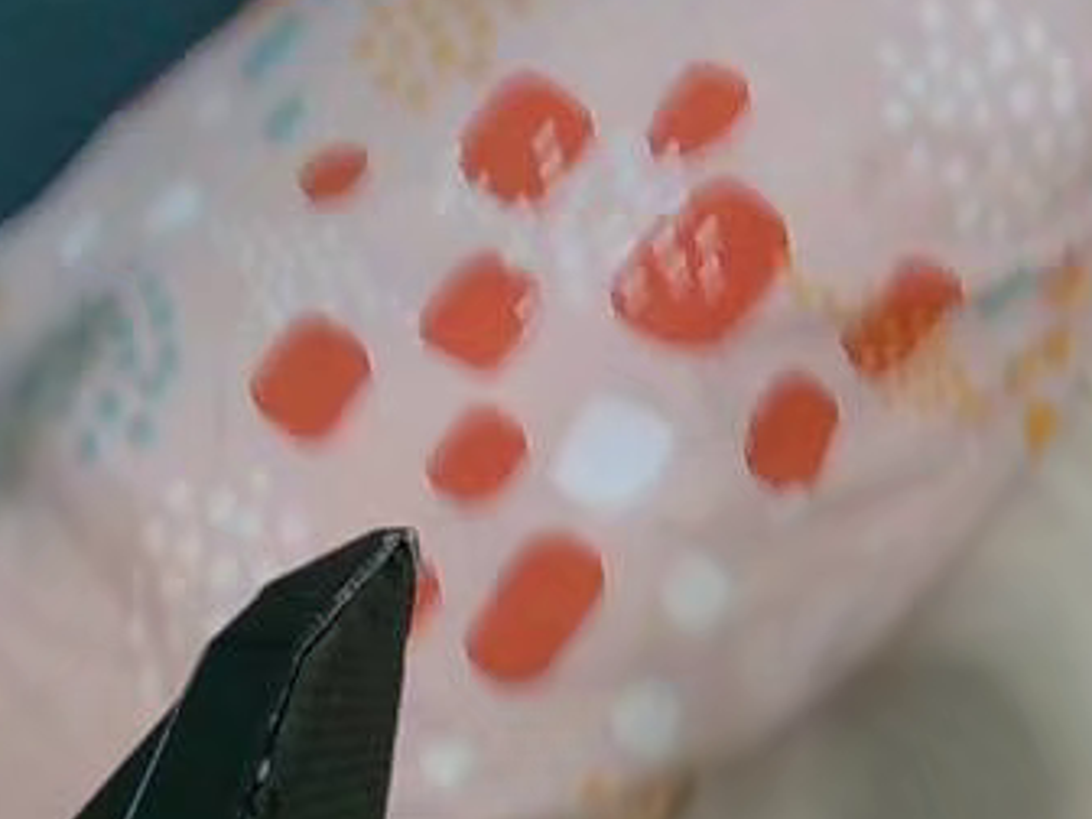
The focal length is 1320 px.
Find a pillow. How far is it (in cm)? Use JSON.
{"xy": [635, 219], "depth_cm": 33.2}
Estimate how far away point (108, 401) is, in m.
0.350
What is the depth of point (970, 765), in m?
0.367
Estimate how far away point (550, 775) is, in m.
0.314
